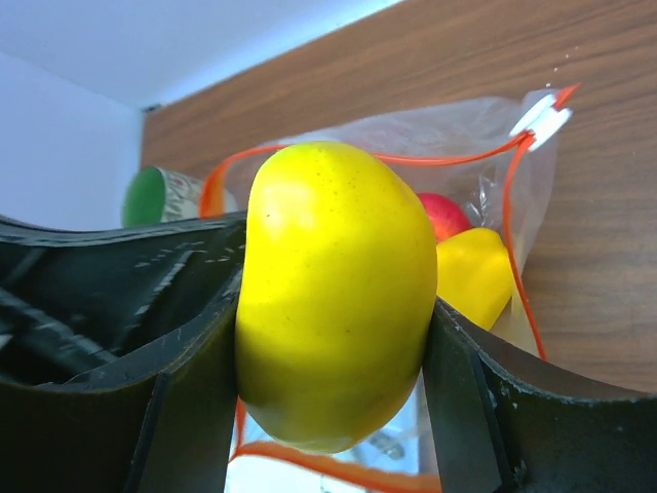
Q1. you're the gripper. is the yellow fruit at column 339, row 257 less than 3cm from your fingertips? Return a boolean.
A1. False

